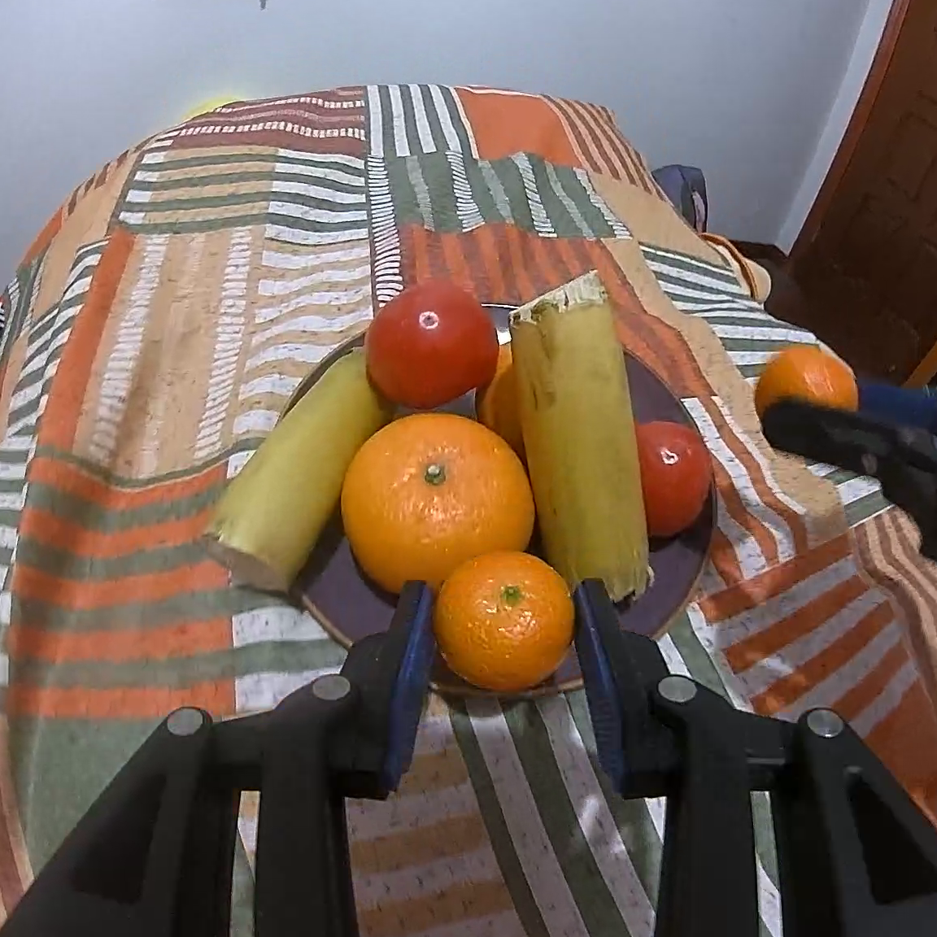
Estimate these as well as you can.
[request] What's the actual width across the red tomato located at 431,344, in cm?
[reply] It's about 5.0 cm across.
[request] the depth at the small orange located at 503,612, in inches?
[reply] Close to 4.1 in.
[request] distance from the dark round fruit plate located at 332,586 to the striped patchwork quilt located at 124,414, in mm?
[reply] 145 mm or so.
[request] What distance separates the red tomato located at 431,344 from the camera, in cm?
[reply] Roughly 17.2 cm.
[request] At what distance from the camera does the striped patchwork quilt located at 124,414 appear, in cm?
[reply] It's roughly 19.2 cm from the lens.
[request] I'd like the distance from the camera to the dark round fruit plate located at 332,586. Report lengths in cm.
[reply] 16.9 cm, roughly.
